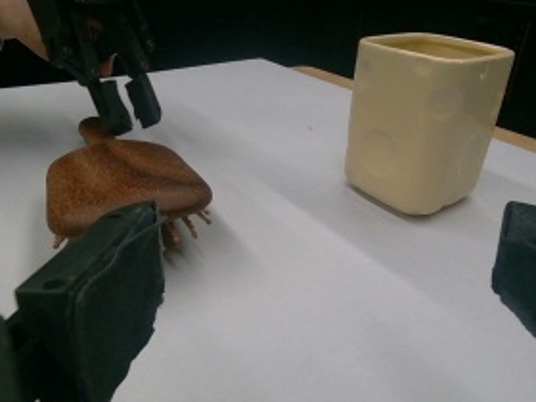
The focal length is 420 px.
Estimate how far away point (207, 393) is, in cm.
17.2
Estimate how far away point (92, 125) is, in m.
0.334
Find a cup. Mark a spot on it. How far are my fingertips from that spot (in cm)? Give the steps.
Where the fingertips would meet: at (325, 219), depth ~ 11.2 cm
Cup: at (431, 77), depth ~ 23.9 cm
Forward = object depth - fingertip depth = 23.9 - 11.2 = 12.7 cm
Right of the fingertips ~ 7.1 cm
Down from the fingertips ~ -7.4 cm
Distance = sqrt(forward**2 + right**2 + down**2) = sqrt(12.7**2 + 7.1**2 + (-7.4)**2) = 16.3 cm
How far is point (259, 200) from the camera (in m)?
0.308
